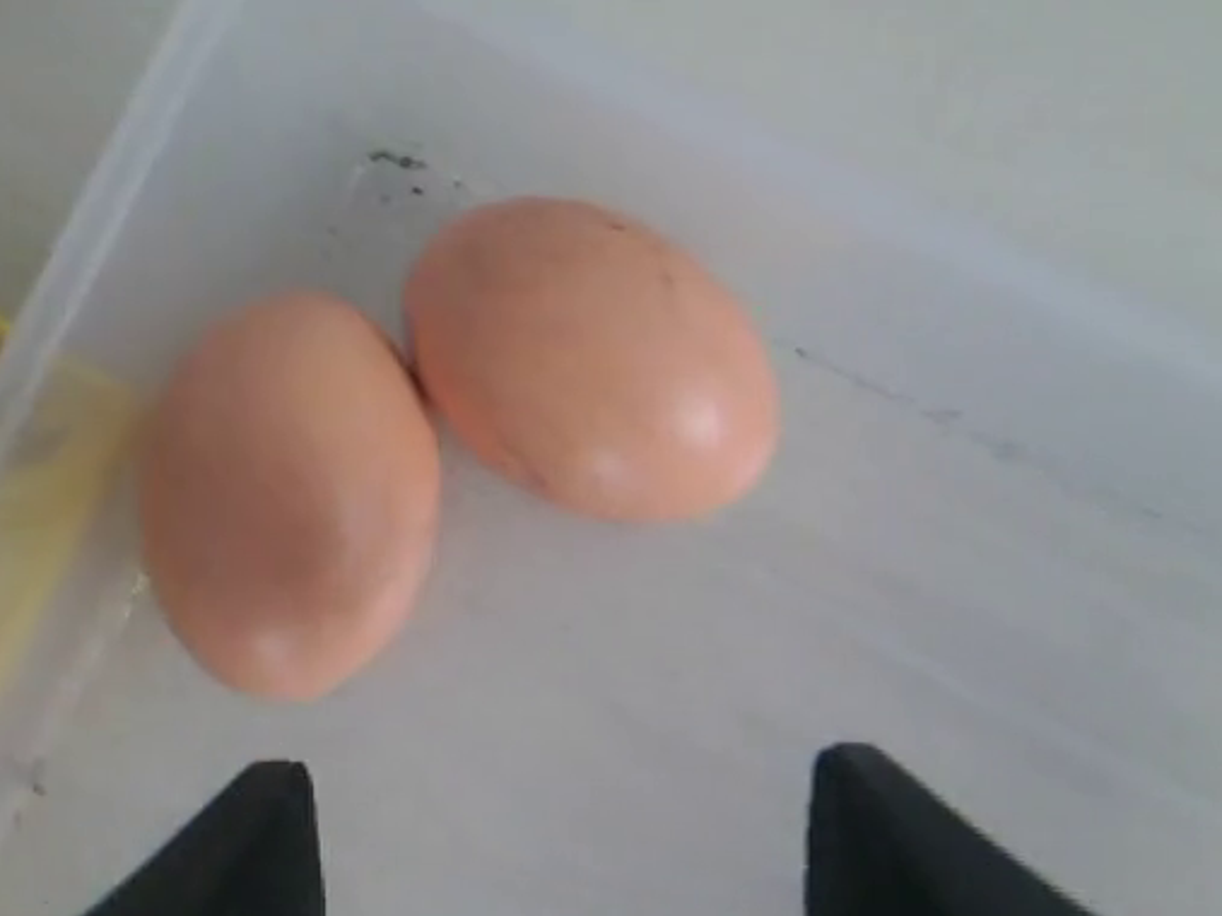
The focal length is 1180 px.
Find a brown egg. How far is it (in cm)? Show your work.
Position in the image: (290, 449)
Edge pixels: (290, 295), (290, 697)
Apparent size = 697 - 295 = 402 px
Real size: about 5.8 cm
Distance = focal length * real size / apparent size = 1180 * 5.8 / 402 = 17.0 cm
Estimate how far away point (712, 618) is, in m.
0.20
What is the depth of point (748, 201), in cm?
20.7
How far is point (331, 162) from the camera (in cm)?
21.0
